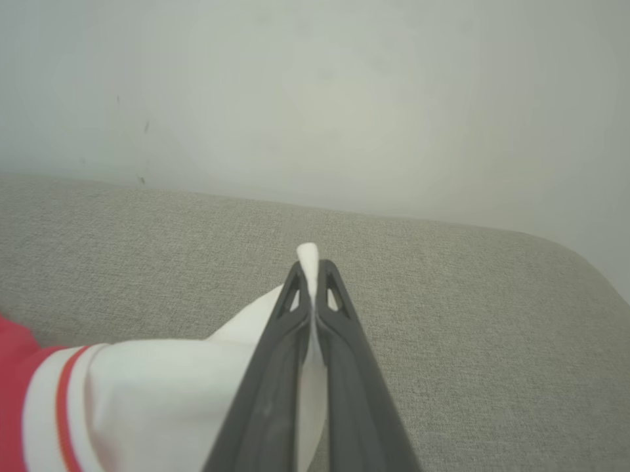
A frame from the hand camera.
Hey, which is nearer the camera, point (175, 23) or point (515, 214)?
point (175, 23)

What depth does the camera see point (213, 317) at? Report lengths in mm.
206

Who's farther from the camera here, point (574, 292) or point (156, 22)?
point (156, 22)

